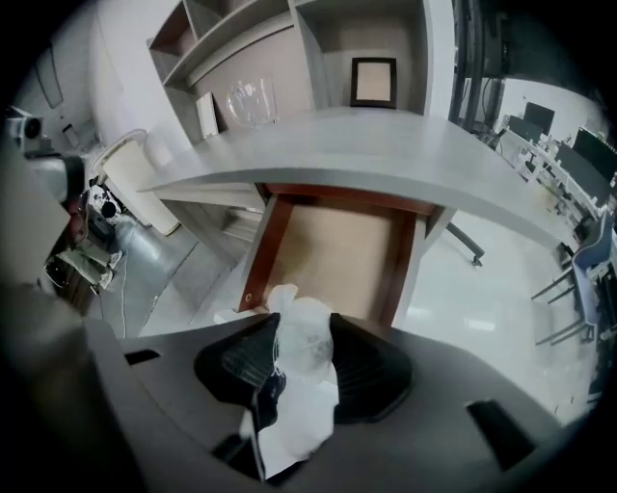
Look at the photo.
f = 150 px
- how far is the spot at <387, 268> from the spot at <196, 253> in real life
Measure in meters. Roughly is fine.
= 0.94
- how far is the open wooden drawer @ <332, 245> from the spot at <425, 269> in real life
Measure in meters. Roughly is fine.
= 0.63
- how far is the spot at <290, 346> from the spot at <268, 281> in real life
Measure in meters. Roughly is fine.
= 0.14
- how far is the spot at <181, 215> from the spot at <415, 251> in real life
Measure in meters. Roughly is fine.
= 0.84
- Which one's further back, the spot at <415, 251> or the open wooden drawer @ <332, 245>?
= open wooden drawer @ <332, 245>
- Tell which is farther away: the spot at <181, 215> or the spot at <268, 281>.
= spot at <181, 215>
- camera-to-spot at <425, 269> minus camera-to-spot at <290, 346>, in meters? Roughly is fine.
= 0.47
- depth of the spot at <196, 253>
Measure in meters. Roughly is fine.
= 0.73
